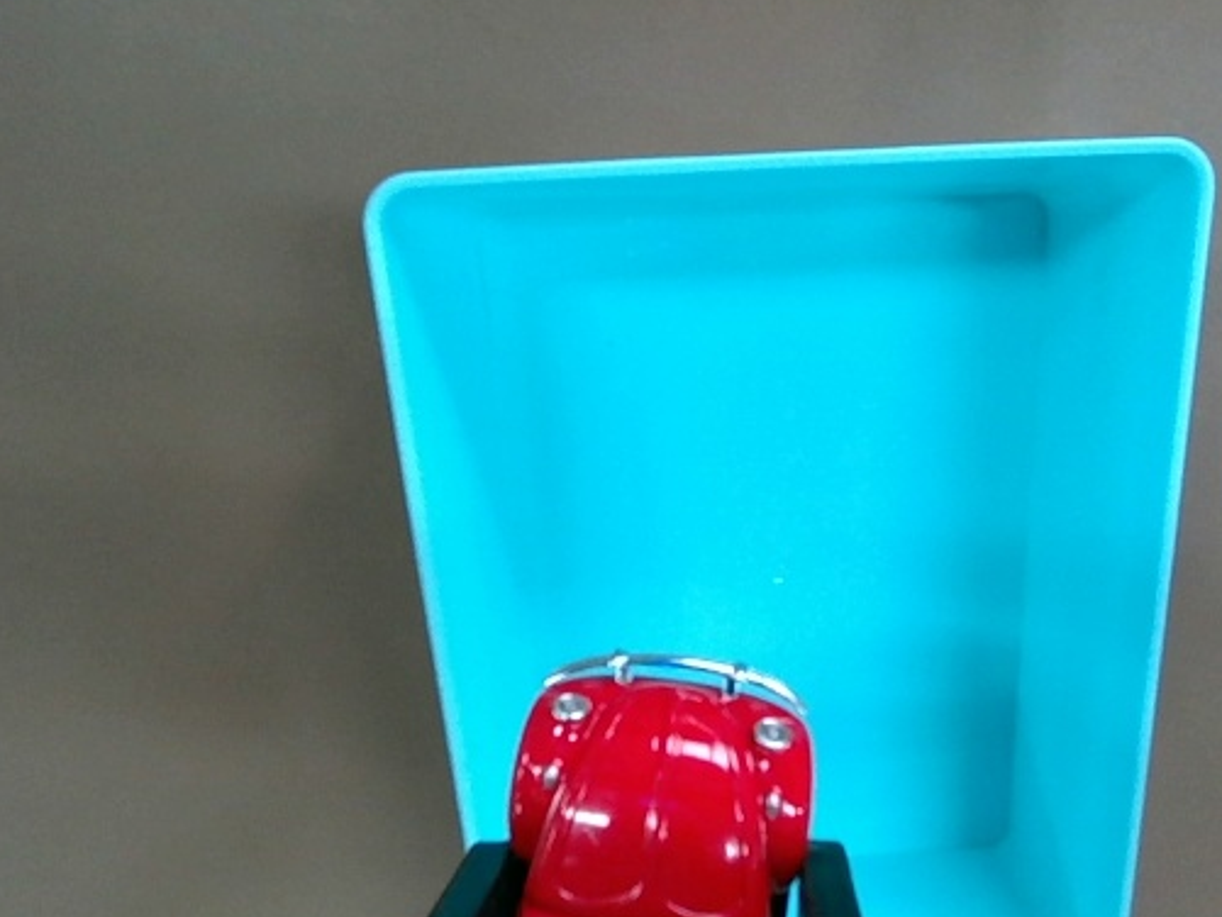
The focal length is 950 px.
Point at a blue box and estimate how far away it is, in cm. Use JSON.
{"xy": [818, 418], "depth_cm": 38.7}
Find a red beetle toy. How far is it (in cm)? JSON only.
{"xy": [664, 767], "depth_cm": 13.5}
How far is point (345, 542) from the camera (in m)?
0.397
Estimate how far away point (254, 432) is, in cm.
38.0
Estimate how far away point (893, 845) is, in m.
0.456
